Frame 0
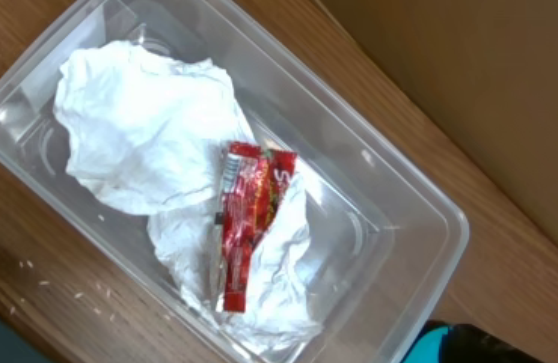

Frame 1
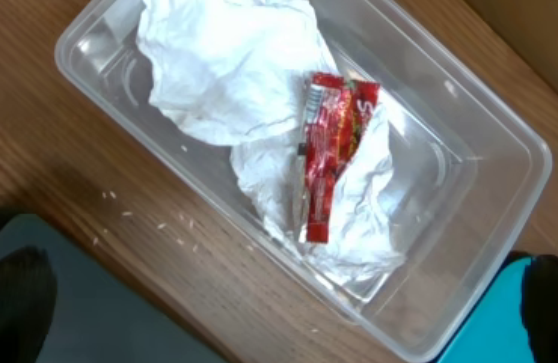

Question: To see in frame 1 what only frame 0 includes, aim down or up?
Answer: up

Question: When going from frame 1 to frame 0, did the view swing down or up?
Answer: up

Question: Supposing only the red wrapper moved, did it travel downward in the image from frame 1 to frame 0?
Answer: yes

